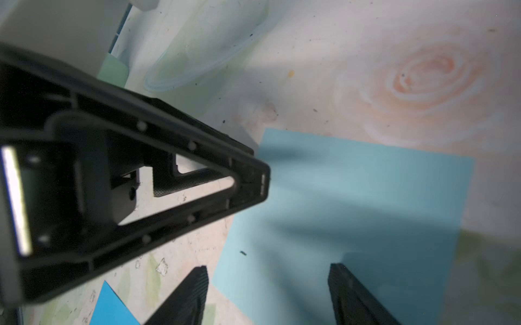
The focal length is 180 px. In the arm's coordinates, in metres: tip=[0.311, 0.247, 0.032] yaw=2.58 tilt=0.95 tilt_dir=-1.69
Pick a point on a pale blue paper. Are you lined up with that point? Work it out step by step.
Pale blue paper: at (364, 205)
Going straight down, the gripper lands at: (283, 267)
Gap right in the image ≈ 0.051 m
Gap up in the image ≈ 0.032 m
Image right, in the arm's axes = (cos(yaw), sin(yaw)) = (cos(2.58), sin(2.58)) = (-0.846, 0.533)
Image up, in the arm's axes = (-sin(yaw), cos(yaw)) = (-0.533, -0.846)
Move = gap right × image right + gap up × image up = 0.051 × (-0.846, 0.533) + 0.032 × (-0.533, -0.846) = (-0.060, 0.000) m
Goal = tip + move = (0.311, 0.247) + (-0.060, 0.000) = (0.251, 0.247) m
Distance to move = √((-0.060)² + 0.000²) = 0.060 m
Lined up (within 0.02 m)? 0.060 ≥ 0.02, so no
